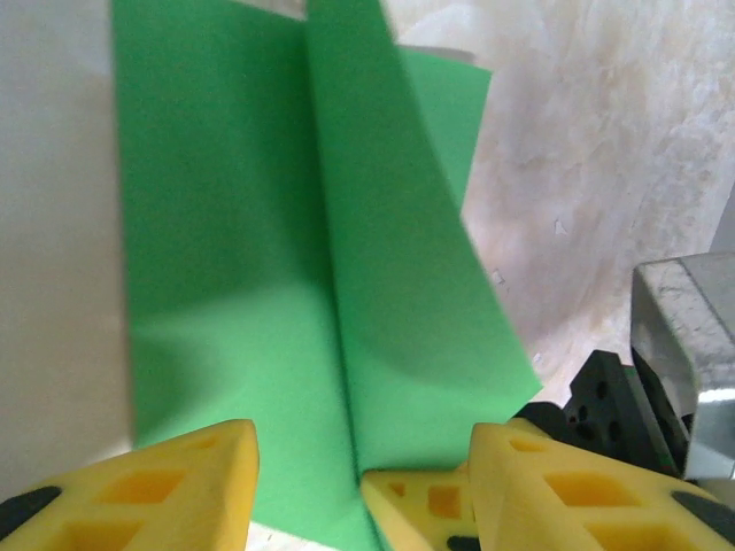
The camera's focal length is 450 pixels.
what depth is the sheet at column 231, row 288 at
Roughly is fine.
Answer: Maybe 10 cm.
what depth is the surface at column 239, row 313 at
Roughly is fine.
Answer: Maybe 10 cm.
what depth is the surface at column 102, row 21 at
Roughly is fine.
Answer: Maybe 7 cm.
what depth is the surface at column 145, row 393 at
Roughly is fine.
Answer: Maybe 9 cm.
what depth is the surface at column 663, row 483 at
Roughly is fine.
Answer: Maybe 7 cm.
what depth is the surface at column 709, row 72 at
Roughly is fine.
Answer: Maybe 30 cm.
